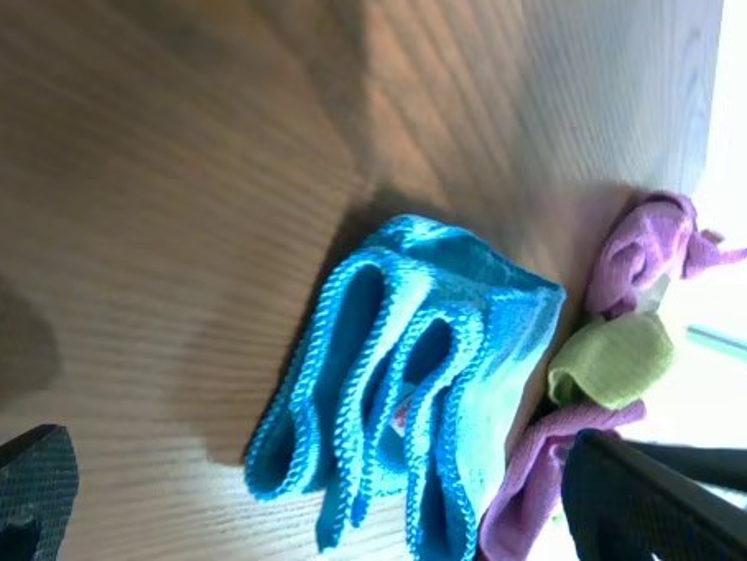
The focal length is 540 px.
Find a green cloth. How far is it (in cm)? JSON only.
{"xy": [612, 361], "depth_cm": 43.6}
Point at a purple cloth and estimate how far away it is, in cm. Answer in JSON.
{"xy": [528, 496], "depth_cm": 48.7}
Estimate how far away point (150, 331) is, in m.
0.122
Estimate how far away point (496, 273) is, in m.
0.202
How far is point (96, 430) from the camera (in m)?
0.119
